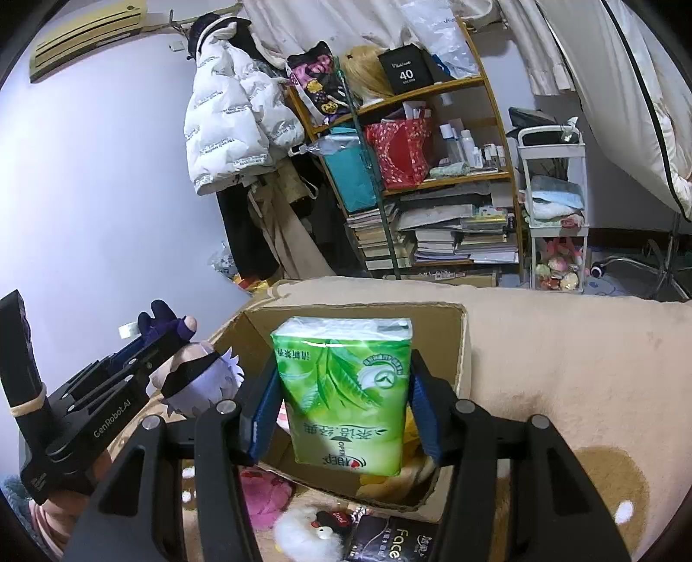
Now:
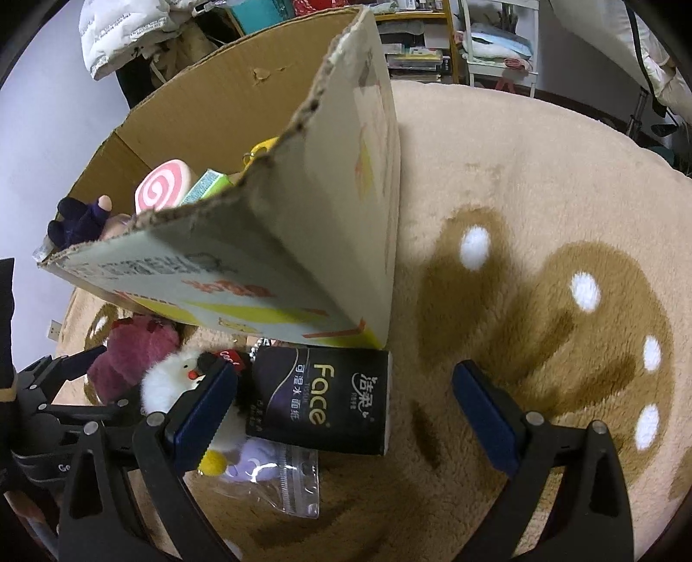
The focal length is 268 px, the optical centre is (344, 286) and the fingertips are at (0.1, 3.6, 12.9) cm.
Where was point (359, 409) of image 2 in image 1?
[419, 552]
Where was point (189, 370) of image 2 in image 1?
[311, 520]
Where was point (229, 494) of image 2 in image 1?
out of view
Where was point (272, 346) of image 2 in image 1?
[372, 516]
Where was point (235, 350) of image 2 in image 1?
[341, 511]
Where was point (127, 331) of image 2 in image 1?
[257, 482]
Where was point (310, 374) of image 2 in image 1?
[394, 533]
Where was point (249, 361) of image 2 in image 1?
[351, 520]
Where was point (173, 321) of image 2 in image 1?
[290, 481]
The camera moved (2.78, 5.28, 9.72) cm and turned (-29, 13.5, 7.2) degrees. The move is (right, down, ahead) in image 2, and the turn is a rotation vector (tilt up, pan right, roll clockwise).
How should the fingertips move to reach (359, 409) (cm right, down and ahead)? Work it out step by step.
In image 1: (419, 552)
Lens distortion: too large to triangulate
Depth by eye: about 9.9 cm
Right of the camera: about 0.6 cm
Down from the camera: about 4.9 cm
From the fingertips = (right, down, depth) - fingertips = (0.6, 4.9, 9.9) - (0.1, 3.6, 12.9) = (0.5, 1.3, -3.0) cm
Between the fingers? maybe
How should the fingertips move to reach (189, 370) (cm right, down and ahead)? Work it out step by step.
In image 1: (311, 520)
Lens distortion: too large to triangulate
Depth by eye: about 11.5 cm
Right of the camera: about -7.9 cm
Down from the camera: about 4.3 cm
From the fingertips = (right, down, depth) - fingertips = (-7.9, 4.3, 11.5) - (0.1, 3.6, 12.9) = (-8.0, 0.7, -1.4) cm
Between the fingers? no
